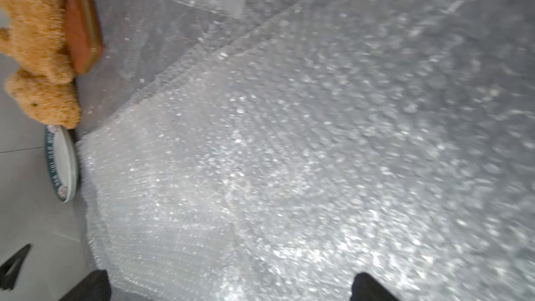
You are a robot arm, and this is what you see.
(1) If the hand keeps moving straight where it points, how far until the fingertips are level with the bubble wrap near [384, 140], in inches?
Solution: 3.5 inches
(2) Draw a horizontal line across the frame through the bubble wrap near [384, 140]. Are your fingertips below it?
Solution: yes
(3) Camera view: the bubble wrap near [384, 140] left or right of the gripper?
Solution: right
